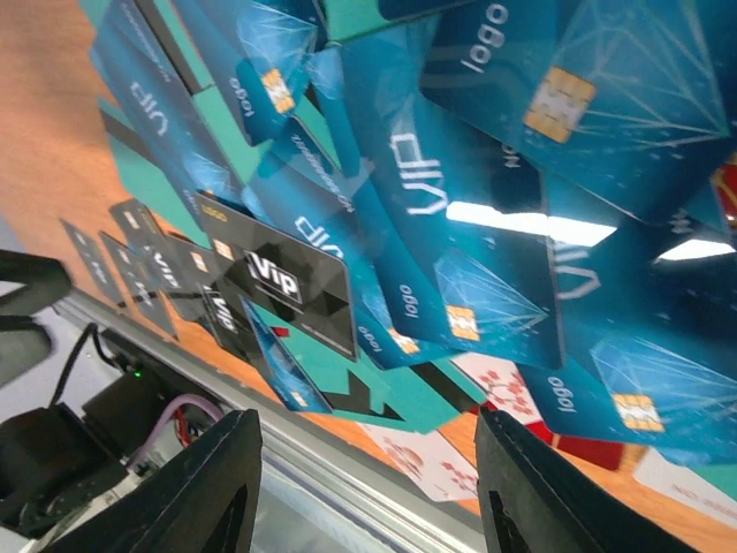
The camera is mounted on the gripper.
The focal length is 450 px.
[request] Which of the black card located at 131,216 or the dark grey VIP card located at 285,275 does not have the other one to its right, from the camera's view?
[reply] The dark grey VIP card.
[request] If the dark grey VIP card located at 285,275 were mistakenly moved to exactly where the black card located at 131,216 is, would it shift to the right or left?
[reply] Left.
